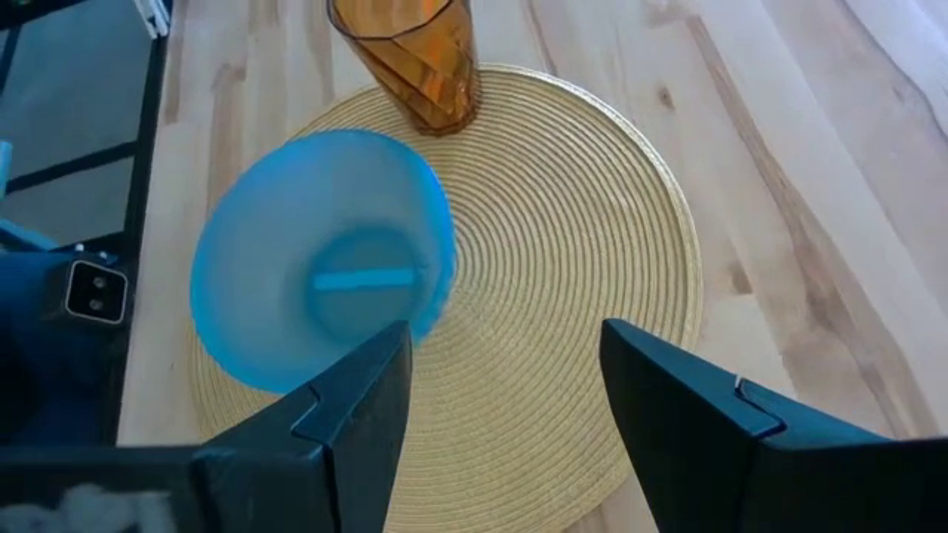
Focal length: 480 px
Query: Is the claim 'the blue bowl at 323,258 is not on the left side of the photo' correct?
A) yes
B) no
Result: B
Query: Sorting the image centre and the blue bowl at 323,258 by x descending, which comes first, the object or the centre?
A) the object
B) the centre
Result: B
